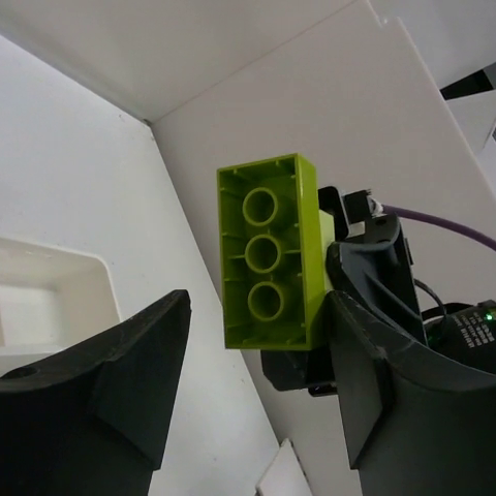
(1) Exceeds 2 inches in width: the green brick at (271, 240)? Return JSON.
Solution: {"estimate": false}
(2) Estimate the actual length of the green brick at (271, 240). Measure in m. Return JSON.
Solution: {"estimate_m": 0.064}
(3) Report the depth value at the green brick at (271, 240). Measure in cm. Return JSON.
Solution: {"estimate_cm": 13.9}
